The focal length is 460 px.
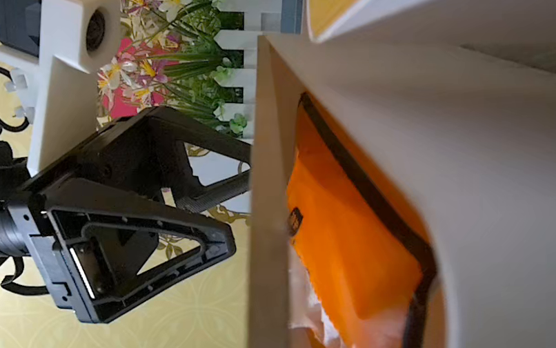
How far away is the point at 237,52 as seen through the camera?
559mm

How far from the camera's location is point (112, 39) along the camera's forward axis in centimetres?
22.8

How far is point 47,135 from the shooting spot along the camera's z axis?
223 mm

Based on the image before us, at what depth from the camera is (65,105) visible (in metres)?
0.228

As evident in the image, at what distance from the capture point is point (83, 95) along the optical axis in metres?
0.237

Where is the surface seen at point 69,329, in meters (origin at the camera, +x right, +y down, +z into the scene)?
(-0.331, 0.231, 0.699)

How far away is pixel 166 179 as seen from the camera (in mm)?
287

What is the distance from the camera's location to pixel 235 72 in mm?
558

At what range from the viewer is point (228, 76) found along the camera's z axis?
0.560m

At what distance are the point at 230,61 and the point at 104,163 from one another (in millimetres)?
340

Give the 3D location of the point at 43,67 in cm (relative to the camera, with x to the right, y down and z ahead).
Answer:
(-10.9, -4.5, 21.2)

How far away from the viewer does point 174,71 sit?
1.899 feet

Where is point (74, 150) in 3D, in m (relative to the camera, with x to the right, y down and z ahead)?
(-0.107, -0.011, 0.239)
